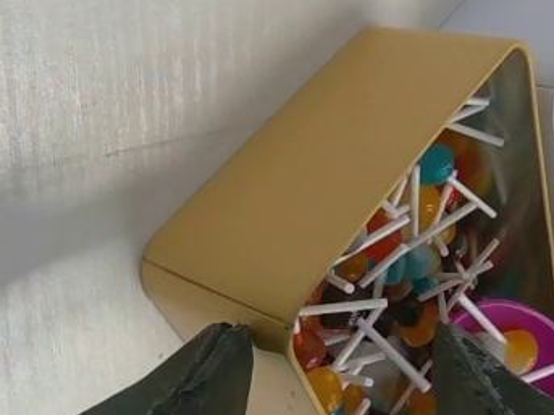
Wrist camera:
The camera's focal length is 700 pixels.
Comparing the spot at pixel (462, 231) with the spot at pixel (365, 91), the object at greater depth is the spot at pixel (462, 231).
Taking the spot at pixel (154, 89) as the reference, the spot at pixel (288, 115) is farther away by 2.7 cm.
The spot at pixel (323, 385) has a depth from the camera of 20.0 cm.
